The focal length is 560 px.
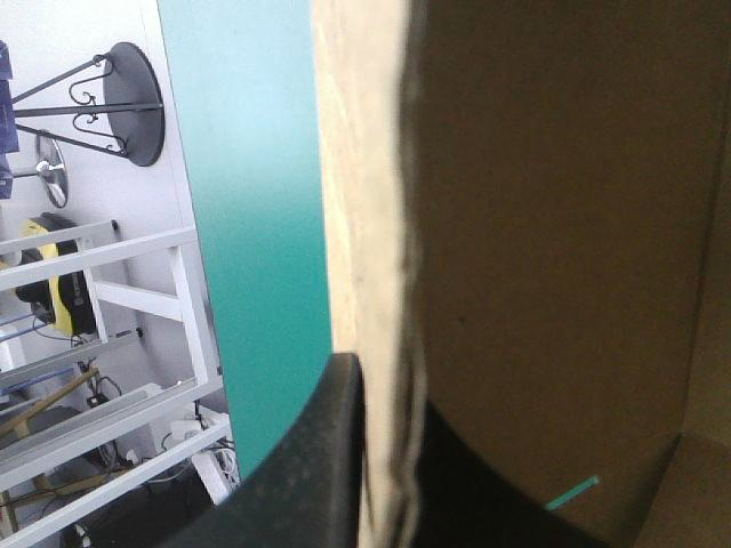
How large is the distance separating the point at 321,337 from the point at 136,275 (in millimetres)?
2118

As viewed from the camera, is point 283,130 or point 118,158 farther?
point 118,158

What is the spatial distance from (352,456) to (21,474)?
1.82 m

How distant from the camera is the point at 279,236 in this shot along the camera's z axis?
0.45m

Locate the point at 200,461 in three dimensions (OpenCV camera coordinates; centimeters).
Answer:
(-51.7, 70.0, 184.0)

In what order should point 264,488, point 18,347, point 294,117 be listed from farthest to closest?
point 18,347 → point 294,117 → point 264,488

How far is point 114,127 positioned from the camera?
2248 mm

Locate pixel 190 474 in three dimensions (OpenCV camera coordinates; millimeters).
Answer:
(-560, 753, 1874)

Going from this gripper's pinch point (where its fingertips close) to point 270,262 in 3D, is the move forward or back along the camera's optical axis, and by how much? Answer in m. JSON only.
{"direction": "forward", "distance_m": 0.343}

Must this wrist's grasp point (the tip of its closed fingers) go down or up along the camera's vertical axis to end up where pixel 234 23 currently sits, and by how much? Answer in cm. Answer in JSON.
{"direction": "up", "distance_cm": 19.4}

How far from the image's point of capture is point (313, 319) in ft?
1.45

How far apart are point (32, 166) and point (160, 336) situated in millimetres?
1454

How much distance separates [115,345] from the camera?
2.48 metres

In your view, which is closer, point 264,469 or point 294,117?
point 264,469

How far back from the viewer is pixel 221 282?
52.7 centimetres

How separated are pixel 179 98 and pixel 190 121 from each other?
0.072 feet

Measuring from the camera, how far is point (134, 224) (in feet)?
7.76

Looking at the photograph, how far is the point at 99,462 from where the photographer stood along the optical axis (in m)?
2.38

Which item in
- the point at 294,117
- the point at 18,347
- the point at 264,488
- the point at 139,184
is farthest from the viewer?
the point at 18,347

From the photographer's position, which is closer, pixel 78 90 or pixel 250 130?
pixel 250 130

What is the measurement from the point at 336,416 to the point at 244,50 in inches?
14.72

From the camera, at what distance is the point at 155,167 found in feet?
6.95

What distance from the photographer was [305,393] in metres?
0.48

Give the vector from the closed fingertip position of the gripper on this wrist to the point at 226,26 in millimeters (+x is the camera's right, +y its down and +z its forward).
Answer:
(-100, -194, 300)

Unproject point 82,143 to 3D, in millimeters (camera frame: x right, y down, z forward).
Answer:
(-1130, -419, 2321)

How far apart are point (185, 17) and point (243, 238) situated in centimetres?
18.1

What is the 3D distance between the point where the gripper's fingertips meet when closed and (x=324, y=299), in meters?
0.31
